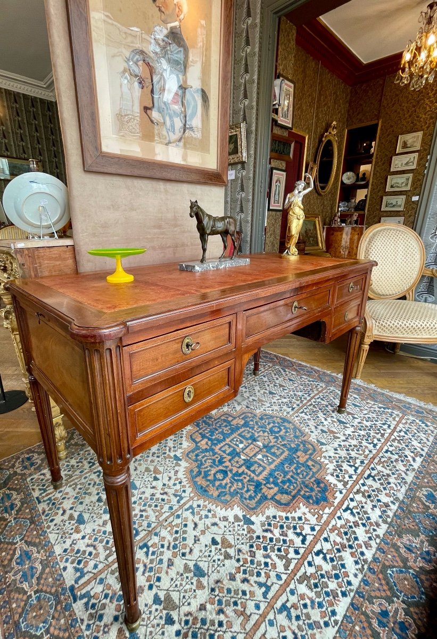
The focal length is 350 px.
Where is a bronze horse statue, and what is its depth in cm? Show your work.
Position in the image: (214, 229)
Opposite edges: (190, 207), (238, 249)
Size in the image = sqrt((238 - 190)**2 + (249 - 207)**2) = 64 px
Physical size ~ 26.3 cm
Depth = focal length * physical size / size in the image = 350 * 26.3 / 64 = 143.8 cm
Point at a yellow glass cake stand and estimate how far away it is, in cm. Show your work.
Position in the image: (118, 257)
Opposite edges: (107, 248), (132, 281)
Size in the image = sqrt((132 - 107)**2 + (281 - 248)**2) = 41 px
Physical size ~ 14.0 cm
Depth = focal length * physical size / size in the image = 350 * 14.0 / 41 = 119.5 cm
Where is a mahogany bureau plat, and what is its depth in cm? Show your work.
Position in the image: (168, 354)
Opposite edges: (38, 420), (370, 262)
Size in the image = sqrt((370 - 38)**2 + (420 - 262)**2) = 368 px
Physical size ~ 106.3 cm
Depth = focal length * physical size / size in the image = 350 * 106.3 / 368 = 101.1 cm
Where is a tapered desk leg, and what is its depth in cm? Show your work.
Position in the image: (124, 541)
Opposite edges: (116, 475), (134, 630)
Size in the image = sqrt((134 - 116)**2 + (630 - 475)**2) = 156 px
Physical size ~ 43.0 cm
Depth = focal length * physical size / size in the image = 350 * 43.0 / 156 = 96.5 cm
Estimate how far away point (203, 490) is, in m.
1.52
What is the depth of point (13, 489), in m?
1.51
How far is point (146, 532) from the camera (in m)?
1.34
